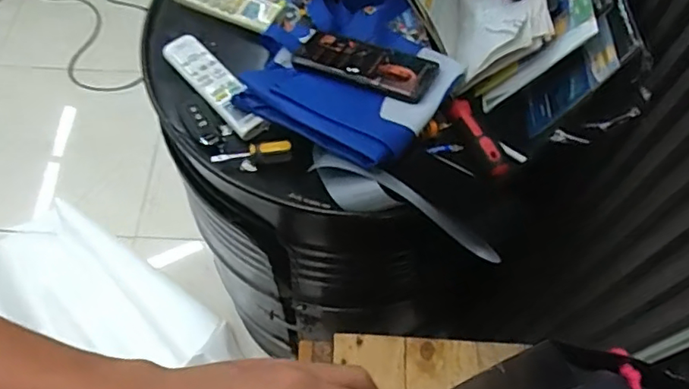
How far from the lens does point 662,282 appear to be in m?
0.56

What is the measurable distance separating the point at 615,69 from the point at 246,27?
17.93 inches

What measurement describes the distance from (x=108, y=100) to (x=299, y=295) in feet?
4.31

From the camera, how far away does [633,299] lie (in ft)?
2.01

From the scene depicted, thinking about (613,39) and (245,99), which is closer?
(613,39)

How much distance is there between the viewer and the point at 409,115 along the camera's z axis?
0.62 metres

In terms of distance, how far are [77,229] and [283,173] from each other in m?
1.24

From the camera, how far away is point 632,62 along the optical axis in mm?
567

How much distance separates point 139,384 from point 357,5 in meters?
0.57

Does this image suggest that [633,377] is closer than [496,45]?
Yes

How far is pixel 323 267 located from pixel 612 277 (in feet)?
1.20

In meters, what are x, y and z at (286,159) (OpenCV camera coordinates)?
(-0.068, -0.040, 0.644)

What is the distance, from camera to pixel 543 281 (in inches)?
32.24

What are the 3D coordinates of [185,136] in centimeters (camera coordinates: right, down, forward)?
(-18.7, -6.8, 65.0)

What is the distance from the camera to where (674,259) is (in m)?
0.55

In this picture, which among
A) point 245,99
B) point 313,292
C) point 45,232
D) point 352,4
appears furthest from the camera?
point 45,232

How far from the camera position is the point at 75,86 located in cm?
190.0

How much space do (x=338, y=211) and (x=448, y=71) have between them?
21.3 centimetres

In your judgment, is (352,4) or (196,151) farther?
(352,4)

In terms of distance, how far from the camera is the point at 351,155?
23.31 inches

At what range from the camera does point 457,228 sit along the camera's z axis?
2.013ft

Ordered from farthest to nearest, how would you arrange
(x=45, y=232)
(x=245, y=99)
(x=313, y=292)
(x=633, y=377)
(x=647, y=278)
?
(x=45, y=232), (x=313, y=292), (x=245, y=99), (x=647, y=278), (x=633, y=377)

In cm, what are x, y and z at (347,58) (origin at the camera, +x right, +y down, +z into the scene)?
(0.3, -16.5, 67.7)
